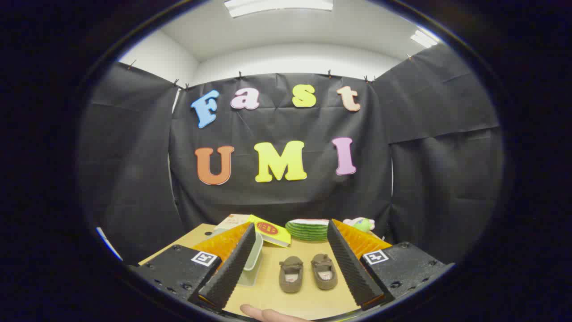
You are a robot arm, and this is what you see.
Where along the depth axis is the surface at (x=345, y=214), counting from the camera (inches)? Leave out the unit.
37.0
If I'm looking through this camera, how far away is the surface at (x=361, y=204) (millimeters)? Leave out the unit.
937
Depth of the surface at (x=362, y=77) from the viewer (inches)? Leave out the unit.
41.5
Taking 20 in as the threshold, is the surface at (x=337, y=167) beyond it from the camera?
Yes.
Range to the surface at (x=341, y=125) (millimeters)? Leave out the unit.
1012
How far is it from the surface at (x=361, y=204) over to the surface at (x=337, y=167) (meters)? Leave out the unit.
0.373
